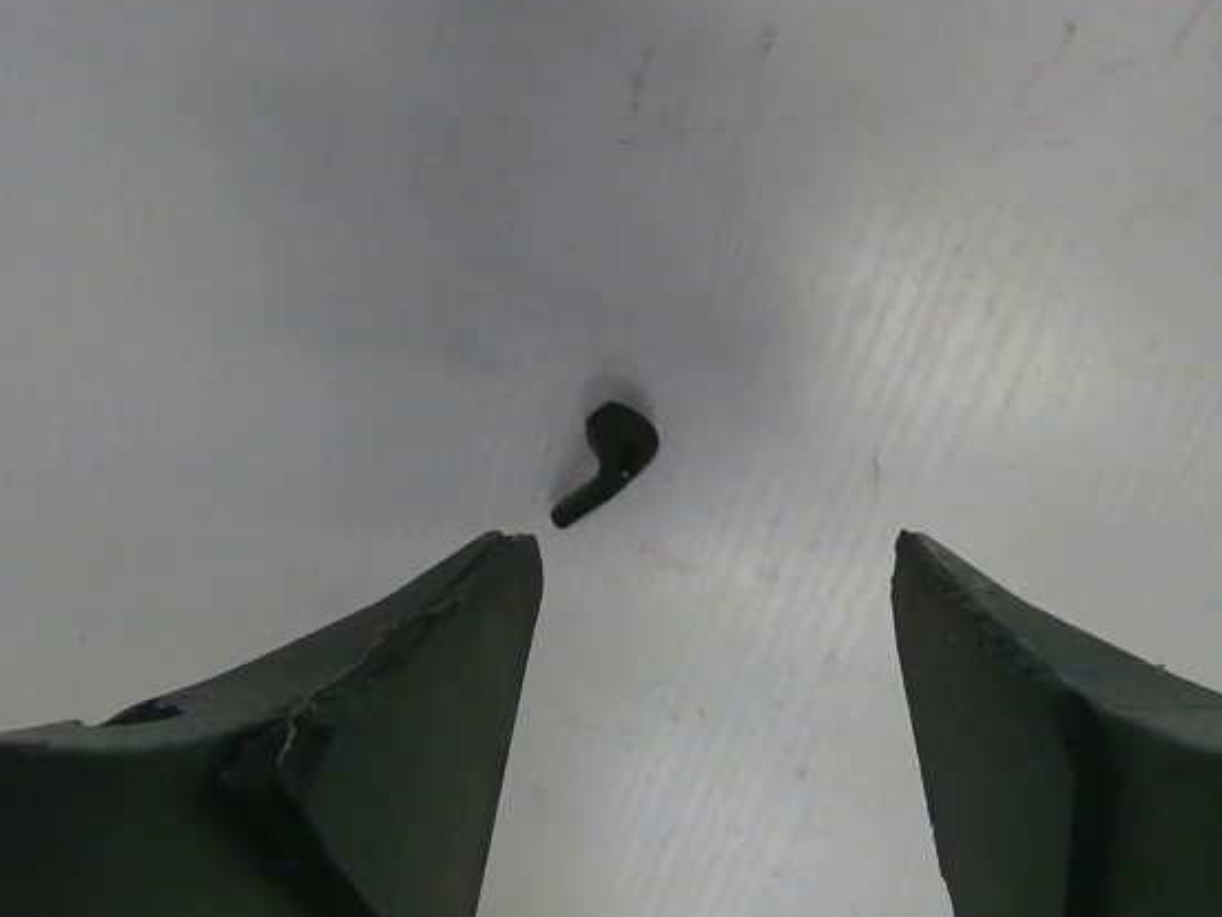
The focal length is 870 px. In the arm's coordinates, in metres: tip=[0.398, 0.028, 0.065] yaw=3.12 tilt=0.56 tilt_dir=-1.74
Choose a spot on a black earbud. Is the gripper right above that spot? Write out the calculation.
Black earbud: pixel (623, 435)
Where the gripper would land: (693, 457)
Gap right in the image ~ -0.015 m
Gap up in the image ~ 0.008 m
Image right, in the arm's axes = (cos(yaw), sin(yaw)) = (cos(3.12), sin(3.12)) = (-1.000, 0.022)
Image up, in the arm's axes = (-sin(yaw), cos(yaw)) = (-0.022, -1.000)
Move = gap right * image right + gap up * image up = -0.015 * (-1.000, 0.022) + 0.008 * (-0.022, -1.000) = (0.015, -0.008) m
Goal = tip + move = (0.398, 0.028) + (0.015, -0.008) = (0.413, 0.020) m
Distance to move = sqrt(0.015**2 + (-0.008)**2) = 0.017 m
Lined up (within 0.02 m)? 0.017 < 0.02, so yes
